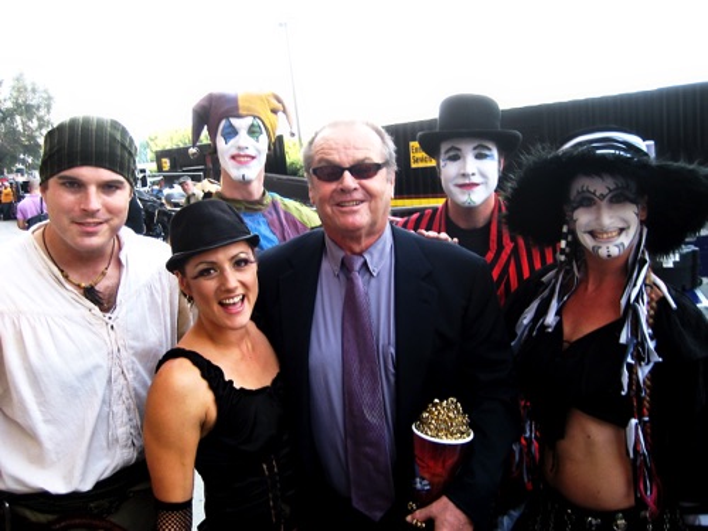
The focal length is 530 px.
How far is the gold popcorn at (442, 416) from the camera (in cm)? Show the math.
Edge pixels: (412, 428), (471, 428)
Physical size ≈ 18.4 cm
Size in pixels = 471 - 412 = 59 px
Depth = focal length × physical size / size in pixels = 530 × 18.4 / 59 = 165.3 cm
